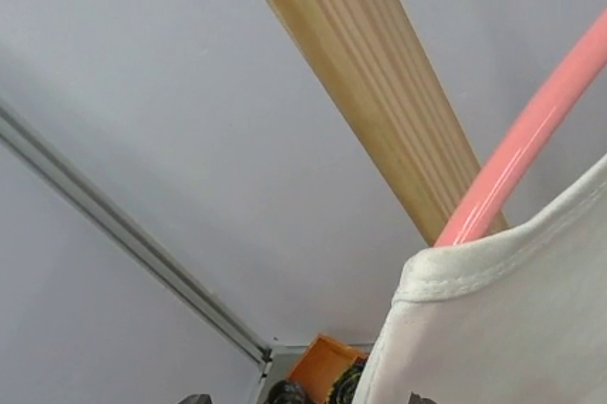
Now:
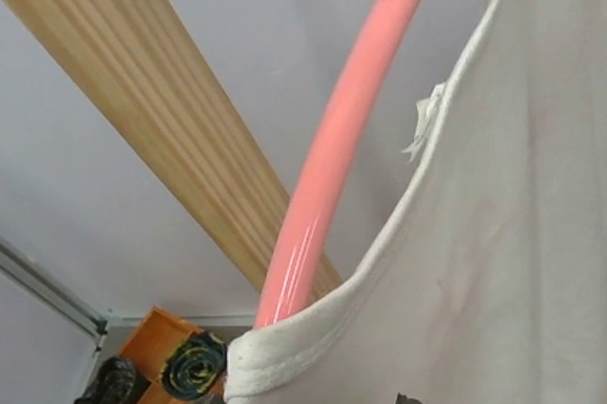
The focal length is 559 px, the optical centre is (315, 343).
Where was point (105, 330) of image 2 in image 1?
[270, 358]
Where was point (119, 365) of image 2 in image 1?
[288, 388]
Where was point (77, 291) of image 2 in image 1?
[247, 320]
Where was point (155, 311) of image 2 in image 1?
[320, 338]
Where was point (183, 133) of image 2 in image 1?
[416, 139]
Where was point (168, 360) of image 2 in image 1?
[334, 384]
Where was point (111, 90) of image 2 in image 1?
[363, 100]
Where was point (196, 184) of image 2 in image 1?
[423, 188]
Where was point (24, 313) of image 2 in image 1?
[202, 341]
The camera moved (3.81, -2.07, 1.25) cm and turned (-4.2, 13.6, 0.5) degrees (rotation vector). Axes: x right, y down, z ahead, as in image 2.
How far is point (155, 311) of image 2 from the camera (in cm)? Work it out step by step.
Same point in image 1: (320, 338)
Lens distortion: small
Without the rotation = (320, 338) rotated by (4.2, -13.6, -0.5) degrees = (185, 297)
Parallax in x = 185 - 155 = 30 px
Pixels from centre = 185 - 315 = -130 px
Depth = (focal length * move right - pixels from centre * move ahead) / parallax = (559 * 3.81 - (-130) * 1.25) / 30 = (2129.79 - (-162.5)) / 30 = 2292.29 / 30 = 76.4 cm
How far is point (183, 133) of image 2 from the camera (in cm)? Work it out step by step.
Same point in image 1: (416, 139)
Lens distortion: small
Without the rotation = (416, 139) rotated by (4.2, -13.6, -0.5) degrees = (281, 94)
Parallax in x = 281 - 183 = 98 px
Pixels from centre = 281 - 315 = -34 px
Depth = (focal length * move right - pixels from centre * move ahead) / parallax = (559 * 3.81 - (-34) * 1.25) / 98 = (2129.79 - (-42.5)) / 98 = 2172.29 / 98 = 22.2 cm
